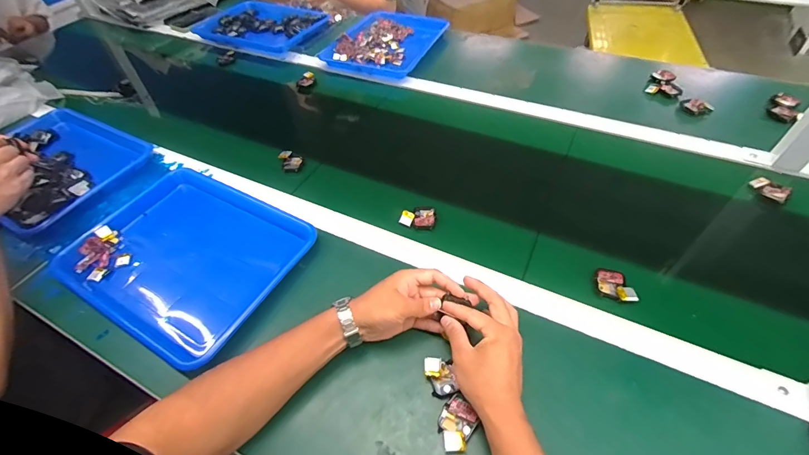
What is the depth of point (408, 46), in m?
0.99
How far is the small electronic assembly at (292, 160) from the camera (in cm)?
71.5
